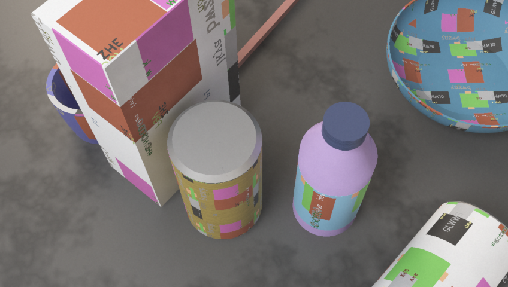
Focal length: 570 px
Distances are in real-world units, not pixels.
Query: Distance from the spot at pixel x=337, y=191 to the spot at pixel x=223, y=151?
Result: 8.6 centimeters
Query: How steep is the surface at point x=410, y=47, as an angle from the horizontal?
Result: 28 degrees
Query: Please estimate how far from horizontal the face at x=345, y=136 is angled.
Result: 0 degrees
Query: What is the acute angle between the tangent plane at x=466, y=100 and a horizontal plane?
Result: 0 degrees
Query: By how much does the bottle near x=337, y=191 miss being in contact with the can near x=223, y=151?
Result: 2.7 centimeters
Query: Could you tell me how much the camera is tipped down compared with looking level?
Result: 61 degrees
